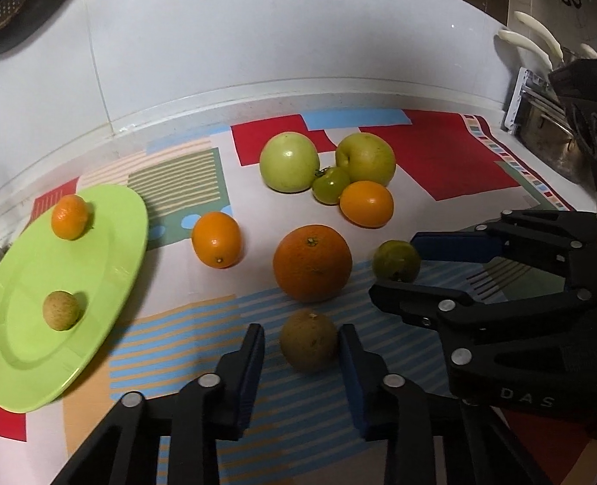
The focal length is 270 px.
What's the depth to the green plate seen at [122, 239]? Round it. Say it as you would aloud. six inches
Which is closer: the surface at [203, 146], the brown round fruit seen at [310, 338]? the brown round fruit seen at [310, 338]
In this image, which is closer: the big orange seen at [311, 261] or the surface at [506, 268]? the big orange seen at [311, 261]
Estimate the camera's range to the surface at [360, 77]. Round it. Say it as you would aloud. twelve inches
